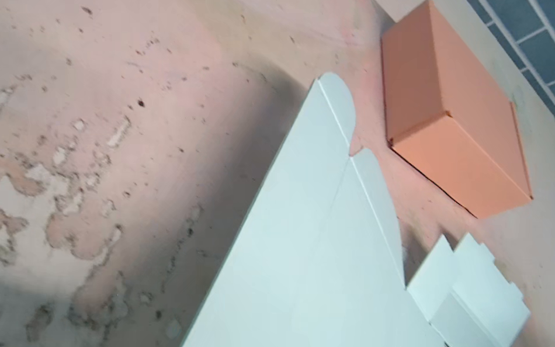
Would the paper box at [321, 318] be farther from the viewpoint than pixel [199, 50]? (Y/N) N
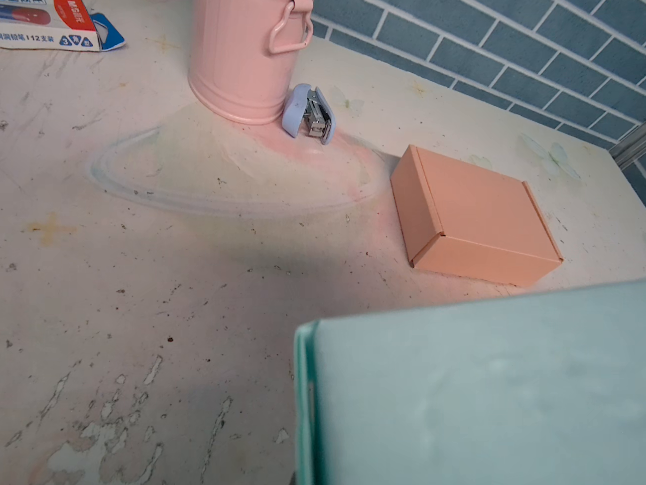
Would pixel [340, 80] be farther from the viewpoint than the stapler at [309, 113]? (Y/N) Y
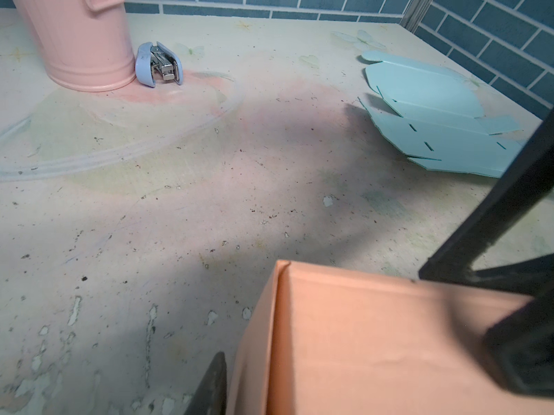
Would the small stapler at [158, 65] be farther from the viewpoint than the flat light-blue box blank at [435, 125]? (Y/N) N
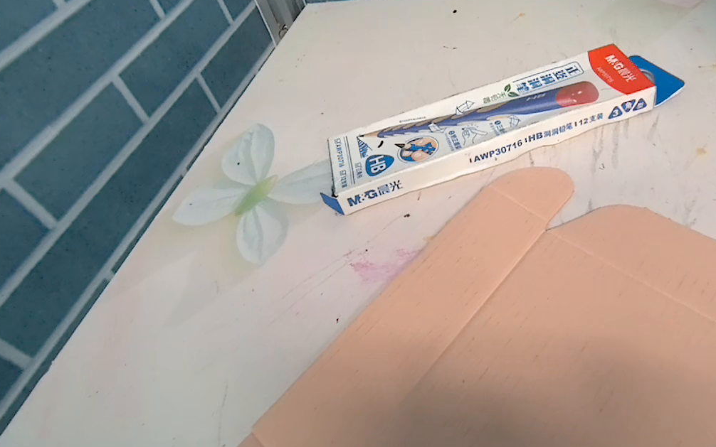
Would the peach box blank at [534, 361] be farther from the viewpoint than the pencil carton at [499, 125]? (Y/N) N
